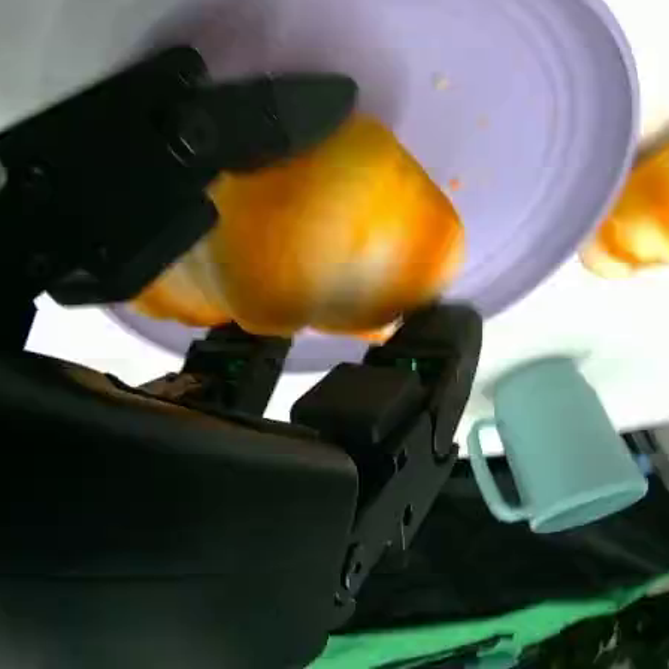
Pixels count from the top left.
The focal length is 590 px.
### Am I right that the teal mug is wider than 60 mm? Answer yes or no.
yes

### hey which is further back, the plate or the teal mug
the teal mug

